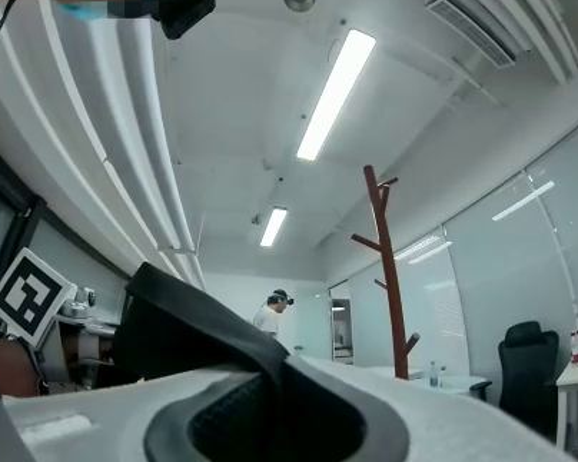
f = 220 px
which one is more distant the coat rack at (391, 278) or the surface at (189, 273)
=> the surface at (189, 273)
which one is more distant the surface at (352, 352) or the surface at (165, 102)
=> the surface at (352, 352)
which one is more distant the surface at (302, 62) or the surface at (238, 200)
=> the surface at (238, 200)
